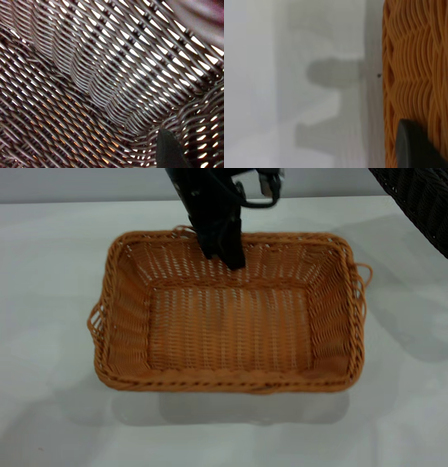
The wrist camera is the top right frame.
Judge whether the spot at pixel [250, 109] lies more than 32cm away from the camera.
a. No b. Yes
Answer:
a
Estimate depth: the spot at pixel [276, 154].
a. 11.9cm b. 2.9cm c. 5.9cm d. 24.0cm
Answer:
d
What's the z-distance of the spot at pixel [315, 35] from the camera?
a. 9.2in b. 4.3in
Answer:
a
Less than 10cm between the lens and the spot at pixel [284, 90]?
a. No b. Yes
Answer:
a
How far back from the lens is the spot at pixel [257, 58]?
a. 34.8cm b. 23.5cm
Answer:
b
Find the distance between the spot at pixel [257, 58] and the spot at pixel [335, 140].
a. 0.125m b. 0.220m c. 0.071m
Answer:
a
